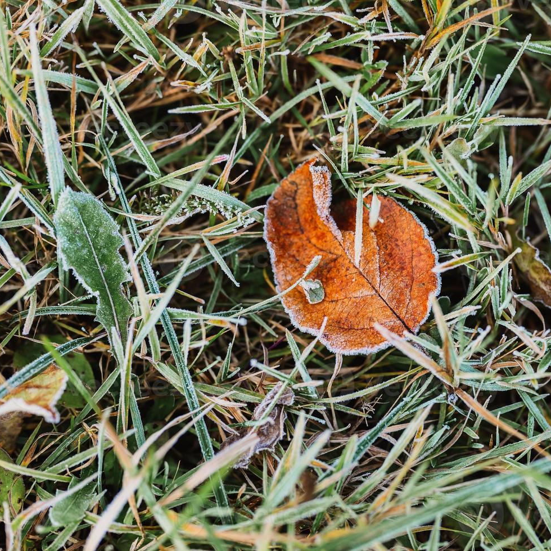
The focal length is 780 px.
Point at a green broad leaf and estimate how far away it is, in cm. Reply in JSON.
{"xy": [94, 256], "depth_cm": 22.4}
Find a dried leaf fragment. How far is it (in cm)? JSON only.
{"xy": [339, 272], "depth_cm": 22.8}
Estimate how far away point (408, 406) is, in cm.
23.2
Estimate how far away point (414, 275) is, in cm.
23.0
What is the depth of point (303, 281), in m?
0.23
